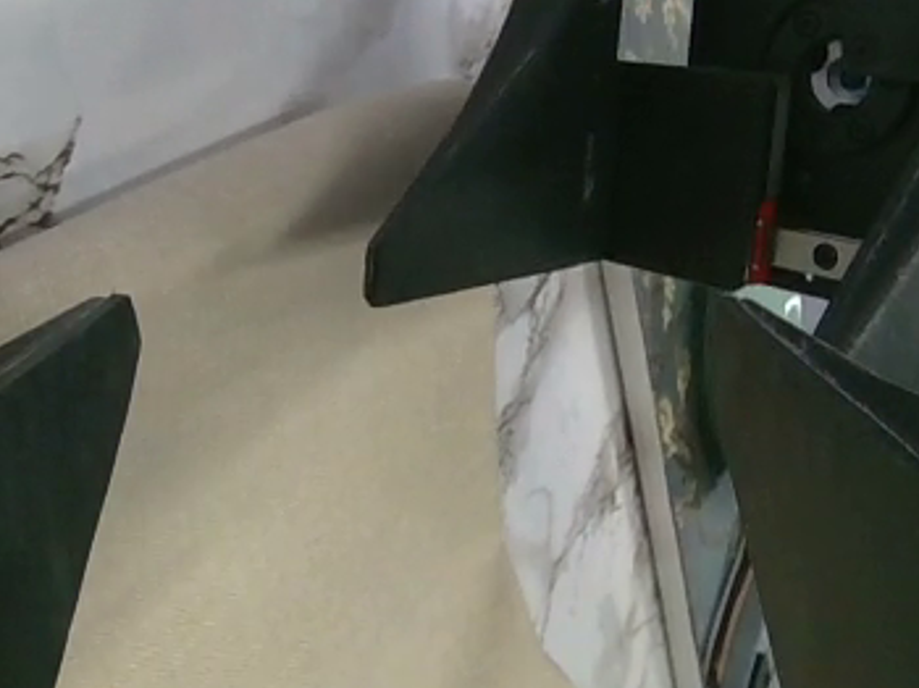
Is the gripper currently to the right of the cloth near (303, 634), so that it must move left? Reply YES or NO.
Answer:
YES
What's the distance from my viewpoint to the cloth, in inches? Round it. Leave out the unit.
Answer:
10
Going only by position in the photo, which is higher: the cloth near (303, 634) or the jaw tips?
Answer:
the jaw tips
